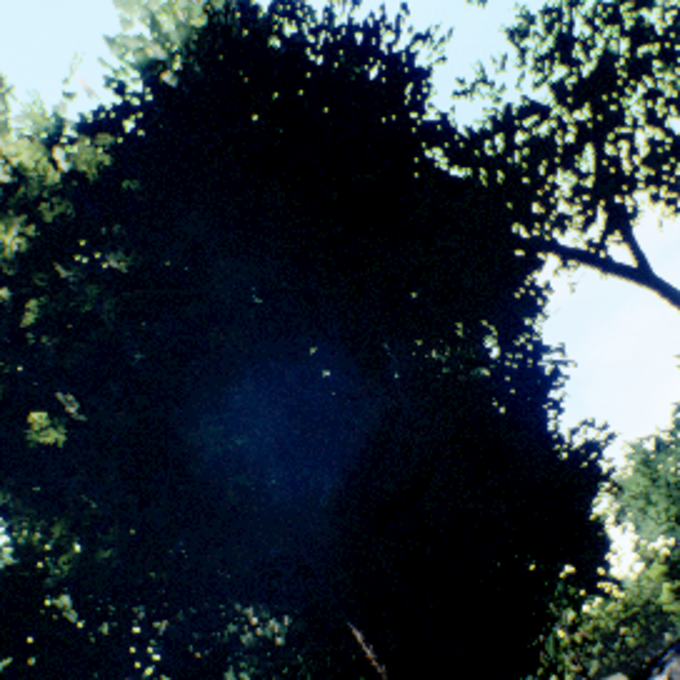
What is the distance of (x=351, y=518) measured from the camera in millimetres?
28902

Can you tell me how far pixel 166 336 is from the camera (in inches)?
1075

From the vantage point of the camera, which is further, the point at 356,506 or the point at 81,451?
the point at 356,506

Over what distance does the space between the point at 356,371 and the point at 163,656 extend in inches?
567

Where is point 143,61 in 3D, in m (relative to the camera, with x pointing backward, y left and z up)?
(-22.65, 5.28, 7.46)

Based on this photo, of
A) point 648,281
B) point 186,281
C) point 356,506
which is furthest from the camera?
point 356,506

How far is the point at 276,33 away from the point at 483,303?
10.5 metres

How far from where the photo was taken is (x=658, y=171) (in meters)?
21.1

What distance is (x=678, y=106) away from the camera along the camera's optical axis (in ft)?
72.6

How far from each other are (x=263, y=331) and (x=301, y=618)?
43.3 ft

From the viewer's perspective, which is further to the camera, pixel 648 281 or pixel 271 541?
pixel 271 541

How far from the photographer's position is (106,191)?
24.9 metres

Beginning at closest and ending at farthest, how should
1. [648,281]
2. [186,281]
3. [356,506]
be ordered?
[648,281], [186,281], [356,506]

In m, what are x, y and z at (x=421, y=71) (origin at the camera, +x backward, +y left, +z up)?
(-23.99, -2.41, 7.75)

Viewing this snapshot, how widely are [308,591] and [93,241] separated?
18029 millimetres

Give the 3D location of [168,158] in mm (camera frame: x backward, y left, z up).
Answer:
(-25496, 5240, 5496)

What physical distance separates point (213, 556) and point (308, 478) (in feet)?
35.0

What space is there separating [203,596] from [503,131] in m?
17.7

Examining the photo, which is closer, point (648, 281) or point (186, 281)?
point (648, 281)

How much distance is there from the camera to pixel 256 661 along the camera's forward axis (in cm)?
3444

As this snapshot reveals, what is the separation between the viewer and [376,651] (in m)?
22.0

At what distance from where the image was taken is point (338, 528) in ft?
93.9

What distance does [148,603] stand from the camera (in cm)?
2350
